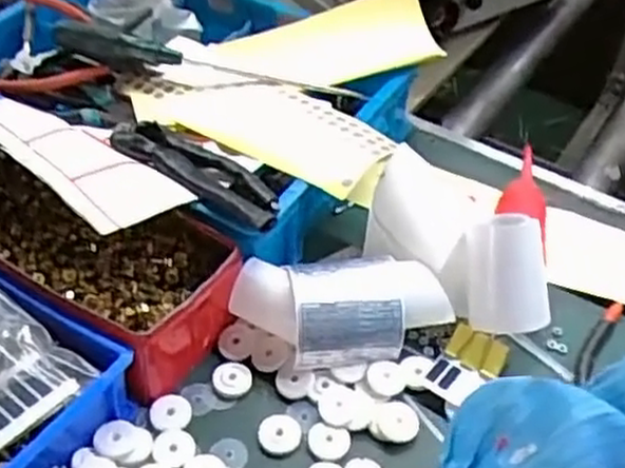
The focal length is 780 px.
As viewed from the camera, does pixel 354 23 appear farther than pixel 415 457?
Yes

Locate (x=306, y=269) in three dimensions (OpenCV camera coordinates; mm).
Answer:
(-4, 25, 561)

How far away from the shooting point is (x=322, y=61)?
672 mm

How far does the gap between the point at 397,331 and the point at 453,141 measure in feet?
1.00

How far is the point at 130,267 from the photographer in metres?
0.58

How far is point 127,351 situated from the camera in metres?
0.49

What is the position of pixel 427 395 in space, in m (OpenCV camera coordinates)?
(0.079, 0.112, 0.544)

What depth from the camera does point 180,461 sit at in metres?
0.50

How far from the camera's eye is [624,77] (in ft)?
4.42

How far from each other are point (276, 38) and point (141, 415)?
1.129 ft

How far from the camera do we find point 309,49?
0.67m

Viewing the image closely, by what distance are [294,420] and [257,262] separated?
0.11 metres

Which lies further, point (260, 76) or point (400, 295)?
point (260, 76)

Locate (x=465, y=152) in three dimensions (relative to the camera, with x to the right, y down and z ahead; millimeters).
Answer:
(145, -78, 749)

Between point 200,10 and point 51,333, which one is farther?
point 200,10

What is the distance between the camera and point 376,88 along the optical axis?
0.68 m

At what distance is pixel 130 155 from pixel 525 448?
388 mm

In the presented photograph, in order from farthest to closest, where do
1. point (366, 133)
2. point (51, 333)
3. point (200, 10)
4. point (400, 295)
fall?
1. point (200, 10)
2. point (366, 133)
3. point (400, 295)
4. point (51, 333)

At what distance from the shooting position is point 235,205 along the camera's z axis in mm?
549

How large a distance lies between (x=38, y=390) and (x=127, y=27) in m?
0.42

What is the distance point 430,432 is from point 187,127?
0.32m

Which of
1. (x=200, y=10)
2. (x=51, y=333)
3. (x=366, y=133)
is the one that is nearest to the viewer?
(x=51, y=333)

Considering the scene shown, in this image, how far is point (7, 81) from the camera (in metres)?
0.67
